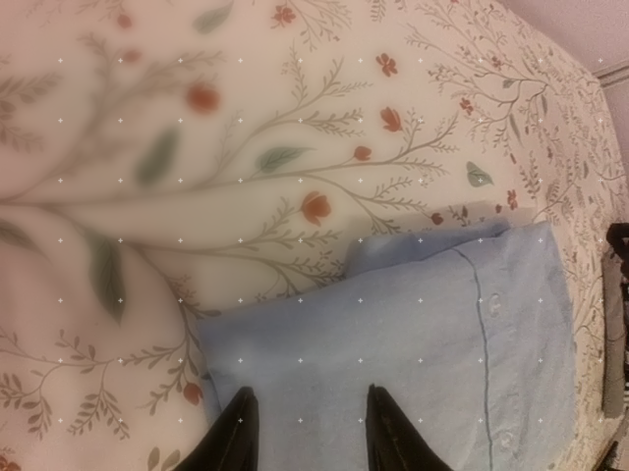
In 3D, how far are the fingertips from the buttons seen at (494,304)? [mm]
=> approximately 121 mm
